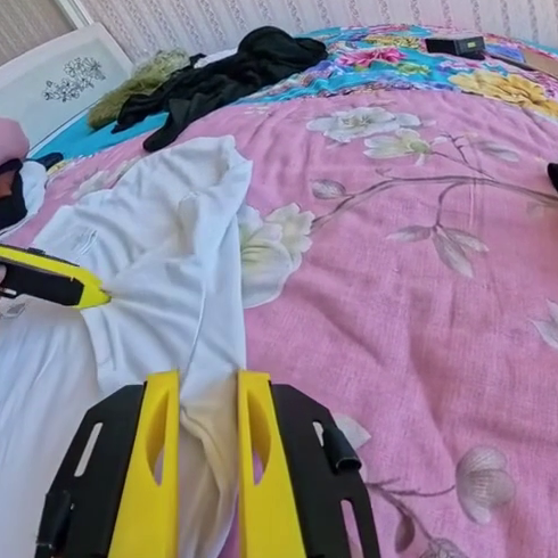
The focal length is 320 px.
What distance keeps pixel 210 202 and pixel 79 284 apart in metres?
0.113

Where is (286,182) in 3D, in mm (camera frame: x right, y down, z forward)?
(8, -80, 267)

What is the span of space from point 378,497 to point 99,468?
9.3cm

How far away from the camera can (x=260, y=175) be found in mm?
286

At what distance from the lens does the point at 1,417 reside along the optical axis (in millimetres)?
159

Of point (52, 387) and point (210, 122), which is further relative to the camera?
point (210, 122)

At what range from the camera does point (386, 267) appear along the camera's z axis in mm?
181

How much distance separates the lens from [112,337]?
181mm

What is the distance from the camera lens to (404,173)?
237mm

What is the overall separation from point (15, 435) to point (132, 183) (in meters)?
0.304

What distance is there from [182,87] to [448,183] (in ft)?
1.936

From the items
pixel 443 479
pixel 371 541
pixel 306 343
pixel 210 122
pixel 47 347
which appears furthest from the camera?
pixel 210 122

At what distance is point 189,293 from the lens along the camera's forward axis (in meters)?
0.182

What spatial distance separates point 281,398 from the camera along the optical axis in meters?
0.098

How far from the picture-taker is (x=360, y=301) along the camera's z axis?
0.168 meters

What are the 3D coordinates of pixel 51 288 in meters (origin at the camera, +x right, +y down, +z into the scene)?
(-0.152, -0.002, 0.183)

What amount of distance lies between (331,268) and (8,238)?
0.542 meters

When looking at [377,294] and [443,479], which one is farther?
[377,294]

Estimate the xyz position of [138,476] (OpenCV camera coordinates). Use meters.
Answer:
(-0.033, 0.046, 0.060)

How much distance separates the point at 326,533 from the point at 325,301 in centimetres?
12.7

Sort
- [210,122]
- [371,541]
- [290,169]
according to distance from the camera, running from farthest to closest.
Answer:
[210,122]
[290,169]
[371,541]

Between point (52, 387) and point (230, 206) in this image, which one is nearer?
point (52, 387)

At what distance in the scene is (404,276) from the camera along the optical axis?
174mm
